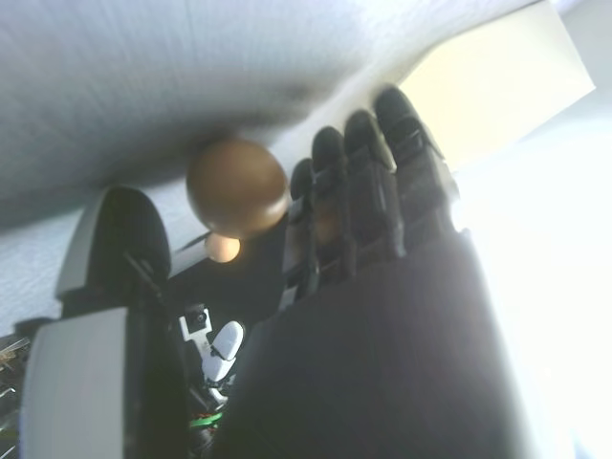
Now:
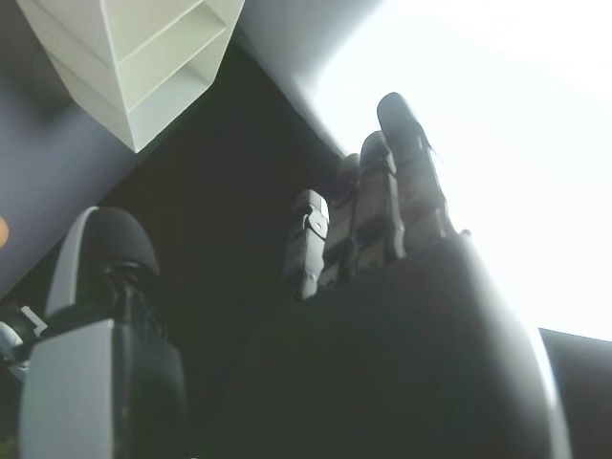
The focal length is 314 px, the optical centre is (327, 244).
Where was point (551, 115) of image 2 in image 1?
out of view
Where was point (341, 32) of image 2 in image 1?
[496, 165]
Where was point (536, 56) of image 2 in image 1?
out of view
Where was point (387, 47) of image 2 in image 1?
[535, 184]
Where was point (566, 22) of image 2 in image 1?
out of view
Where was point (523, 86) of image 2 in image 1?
out of view
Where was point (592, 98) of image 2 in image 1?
out of view
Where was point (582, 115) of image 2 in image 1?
out of view
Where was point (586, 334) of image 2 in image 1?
out of view
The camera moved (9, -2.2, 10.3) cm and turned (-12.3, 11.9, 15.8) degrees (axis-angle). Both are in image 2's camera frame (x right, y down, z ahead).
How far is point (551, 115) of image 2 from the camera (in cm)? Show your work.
Match in image 1: out of view, so can't triangulate
Depth by eye ≈ 35.0 cm
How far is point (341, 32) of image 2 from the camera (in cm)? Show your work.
Match in image 1: (496, 165)
Lens distortion: small
With the camera's turn undone = (496, 165) rotated by (12.3, -11.9, -15.8) degrees = (395, 62)
Parallax in x = 395 − 341 = 54 px
Pixels from centre = 395 − 327 = 68 px
Depth = (focal length × move right − pixels from centre × move ahead) ÷ parallax = (314 × 9 − 68 × 10.3) ÷ 54 = (2826 − 700.4) ÷ 54 = 2125.6 ÷ 54 = 39.4 cm
